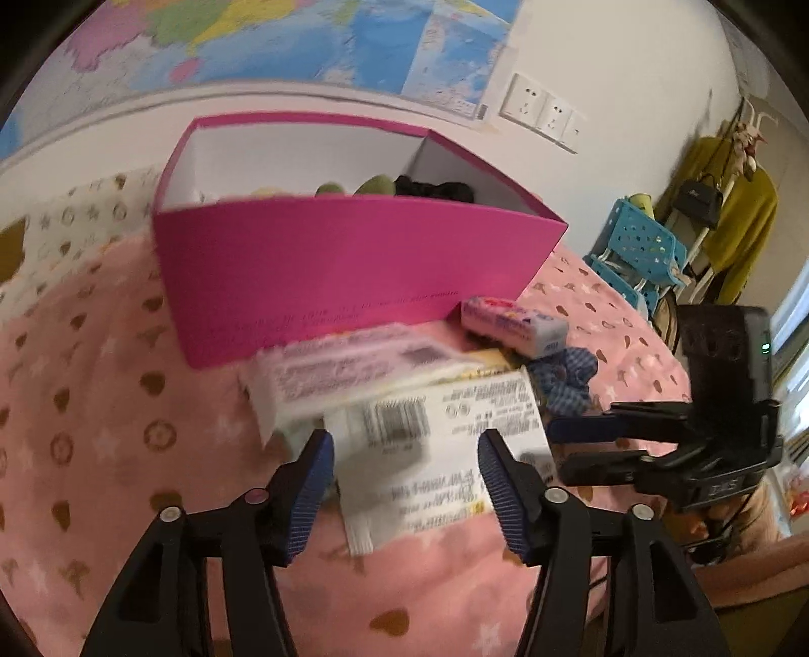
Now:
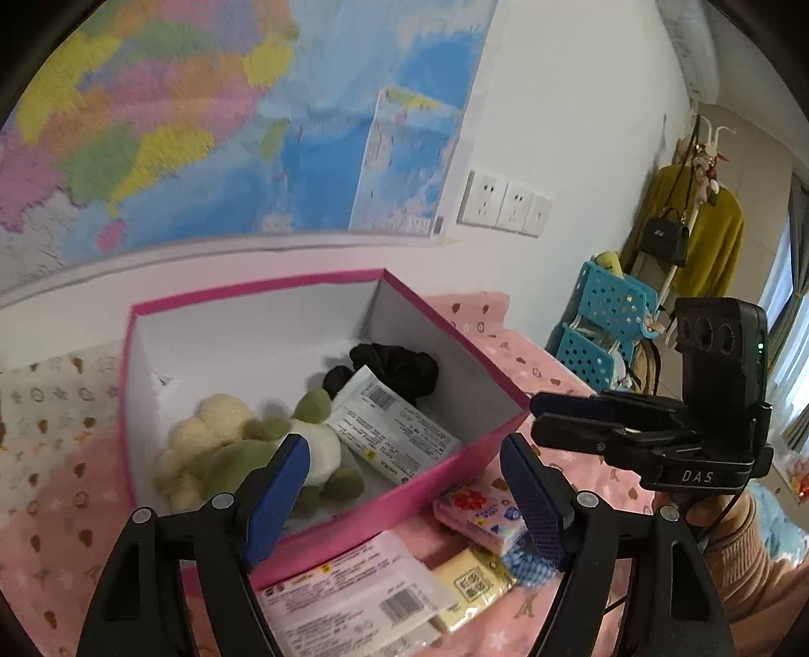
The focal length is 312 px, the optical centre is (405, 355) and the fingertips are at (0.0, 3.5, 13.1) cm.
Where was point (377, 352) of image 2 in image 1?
[416, 185]
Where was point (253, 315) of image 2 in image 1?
[305, 142]
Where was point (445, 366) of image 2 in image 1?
[479, 192]
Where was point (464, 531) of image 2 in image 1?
[493, 333]
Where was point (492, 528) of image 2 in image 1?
[525, 319]
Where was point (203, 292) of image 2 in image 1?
[262, 114]
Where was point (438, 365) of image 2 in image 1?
[473, 191]
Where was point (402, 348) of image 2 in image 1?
[439, 185]
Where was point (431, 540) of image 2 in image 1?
[457, 342]
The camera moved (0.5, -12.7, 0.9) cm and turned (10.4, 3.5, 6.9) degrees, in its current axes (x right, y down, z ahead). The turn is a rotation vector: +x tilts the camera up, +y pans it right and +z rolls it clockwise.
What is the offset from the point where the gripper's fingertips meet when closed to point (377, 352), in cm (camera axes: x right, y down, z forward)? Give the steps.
Same point in image 1: (416, 185)
Lens distortion: too large to triangulate
Depth by eye ≈ 33.9 cm
Right of the camera = (x − centre x) × depth / focal length = (377 − 405) × 33.9 / 312 = -3.0 cm
Down from the camera = (y − centre y) × depth / focal length = (352 − 355) × 33.9 / 312 = -0.3 cm
Offset = (right, down, depth) − fingertips = (-3.0, -0.3, 33.9) − (0.0, 3.5, 13.1) = (-3.0, -3.8, 20.8) cm
Between the fingers? no
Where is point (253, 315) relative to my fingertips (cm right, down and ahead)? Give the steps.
Same point in image 1: (305, 142)
Lens distortion: too large to triangulate
Depth by eye ≈ 29.9 cm
Right of the camera ≈ -16.1 cm
Down from the camera ≈ -4.2 cm
Offset = (right, down, depth) − fingertips = (-16.1, -4.2, 29.9) − (0.0, 3.5, 13.1) = (-16.1, -7.7, 16.8) cm
Between the fingers? no
